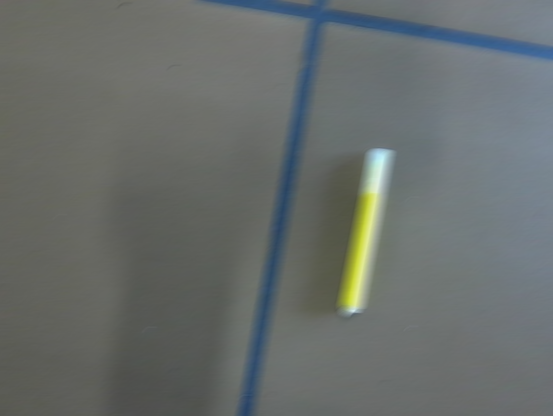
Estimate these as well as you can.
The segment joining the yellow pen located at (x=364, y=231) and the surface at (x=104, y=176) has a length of 22.0 cm.
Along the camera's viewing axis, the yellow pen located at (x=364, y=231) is 31.9 cm out.
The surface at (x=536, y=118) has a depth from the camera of 32.1 cm.
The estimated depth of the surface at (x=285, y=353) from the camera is 33.5 cm.
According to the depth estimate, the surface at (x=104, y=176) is 33.5 cm from the camera.
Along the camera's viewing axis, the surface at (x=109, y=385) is 34.1 cm out.
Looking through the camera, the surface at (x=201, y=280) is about 33.5 cm away.
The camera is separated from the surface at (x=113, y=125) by 33.3 cm.
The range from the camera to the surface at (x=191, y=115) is 33.0 cm.
